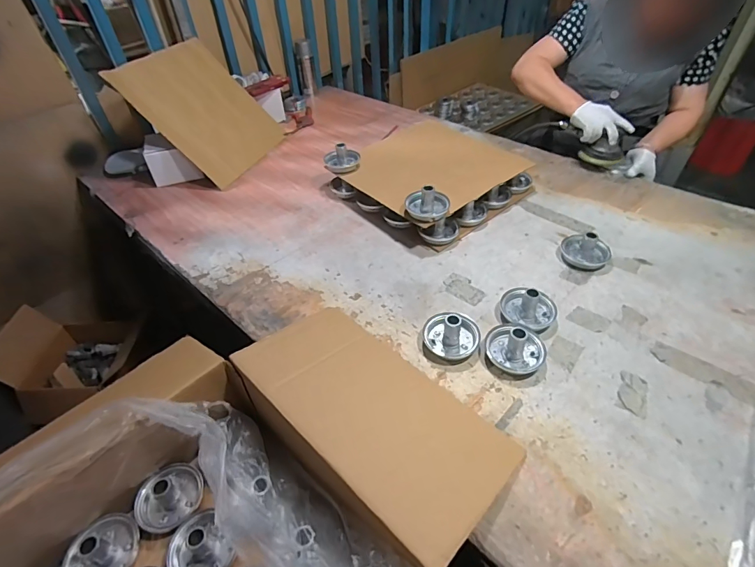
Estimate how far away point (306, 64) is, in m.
1.55
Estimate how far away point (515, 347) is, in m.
0.60
